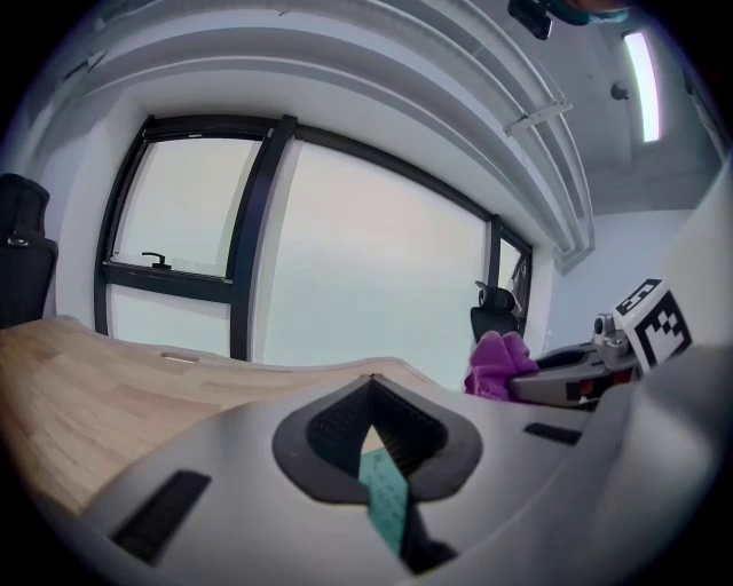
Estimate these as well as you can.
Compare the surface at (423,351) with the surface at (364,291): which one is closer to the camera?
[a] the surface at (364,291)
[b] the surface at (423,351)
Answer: [a]
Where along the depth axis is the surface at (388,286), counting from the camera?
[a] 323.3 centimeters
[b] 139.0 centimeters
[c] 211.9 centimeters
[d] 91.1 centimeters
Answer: [d]
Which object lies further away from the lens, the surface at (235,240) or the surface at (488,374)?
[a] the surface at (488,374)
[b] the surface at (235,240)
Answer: [b]
